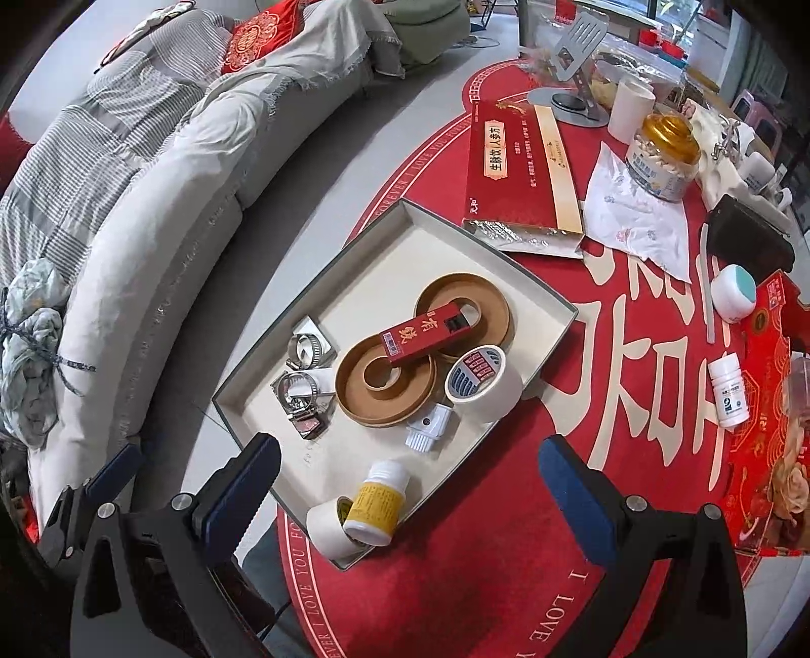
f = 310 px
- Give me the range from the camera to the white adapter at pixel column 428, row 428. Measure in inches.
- 9.3 in
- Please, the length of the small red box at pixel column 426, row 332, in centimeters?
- 6.9 cm
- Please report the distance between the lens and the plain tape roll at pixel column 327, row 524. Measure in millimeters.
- 196 mm
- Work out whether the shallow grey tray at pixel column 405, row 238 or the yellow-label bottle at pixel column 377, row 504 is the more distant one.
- The shallow grey tray
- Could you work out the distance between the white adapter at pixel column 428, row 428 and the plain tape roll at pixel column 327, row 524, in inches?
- 4.2 in
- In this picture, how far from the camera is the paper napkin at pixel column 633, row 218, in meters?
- 0.275 m
